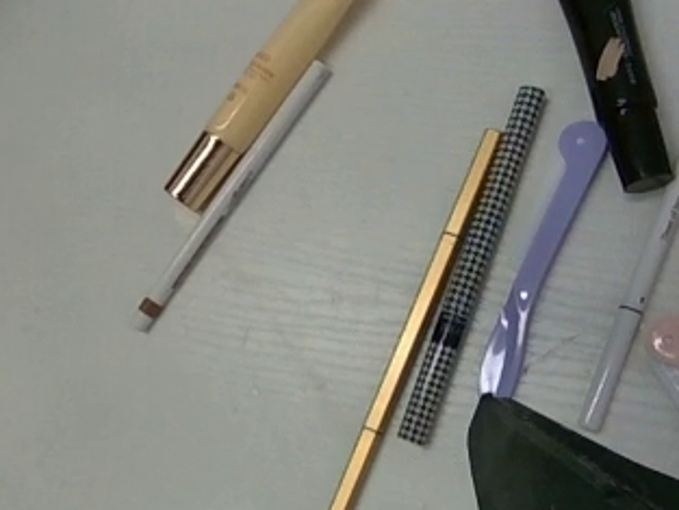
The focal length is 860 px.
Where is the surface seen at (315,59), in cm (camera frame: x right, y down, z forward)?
(-1.0, -7.6, 34.0)

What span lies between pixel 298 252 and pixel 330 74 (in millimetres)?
71

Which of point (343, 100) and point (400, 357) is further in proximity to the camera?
point (343, 100)

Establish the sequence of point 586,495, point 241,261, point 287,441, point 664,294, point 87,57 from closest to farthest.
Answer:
point 586,495
point 664,294
point 287,441
point 241,261
point 87,57

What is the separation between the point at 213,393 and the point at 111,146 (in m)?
0.118

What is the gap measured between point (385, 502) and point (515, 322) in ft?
0.245

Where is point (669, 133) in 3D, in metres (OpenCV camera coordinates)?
(0.105, -0.039, 0.297)

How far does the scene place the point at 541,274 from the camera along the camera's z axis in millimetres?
294

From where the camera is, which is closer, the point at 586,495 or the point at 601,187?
the point at 586,495

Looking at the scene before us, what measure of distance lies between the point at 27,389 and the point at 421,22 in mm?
216

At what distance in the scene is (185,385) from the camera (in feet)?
1.067

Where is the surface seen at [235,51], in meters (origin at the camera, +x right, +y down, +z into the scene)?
(-0.043, -0.084, 0.353)

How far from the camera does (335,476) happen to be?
0.987 ft

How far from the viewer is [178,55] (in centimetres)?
36.1

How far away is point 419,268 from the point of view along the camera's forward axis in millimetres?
310

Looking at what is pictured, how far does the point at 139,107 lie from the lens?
0.361 metres

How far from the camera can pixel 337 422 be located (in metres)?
0.305

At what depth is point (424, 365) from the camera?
294mm

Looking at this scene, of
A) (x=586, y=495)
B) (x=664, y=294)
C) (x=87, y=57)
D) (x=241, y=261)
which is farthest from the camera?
(x=87, y=57)

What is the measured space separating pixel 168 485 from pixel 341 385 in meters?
0.078

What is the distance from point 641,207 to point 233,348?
0.488 feet

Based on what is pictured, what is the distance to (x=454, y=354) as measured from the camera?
29.4 centimetres

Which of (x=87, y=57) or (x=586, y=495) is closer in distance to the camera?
(x=586, y=495)
